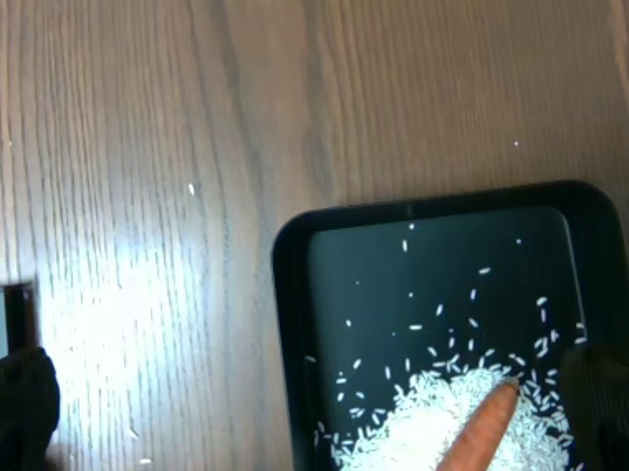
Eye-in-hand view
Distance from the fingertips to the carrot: 0.242 metres.
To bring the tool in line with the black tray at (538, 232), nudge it right.
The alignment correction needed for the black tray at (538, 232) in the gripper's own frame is 0.140 metres to the right and 0.094 metres down.
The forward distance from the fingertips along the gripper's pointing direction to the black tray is 0.206 metres.
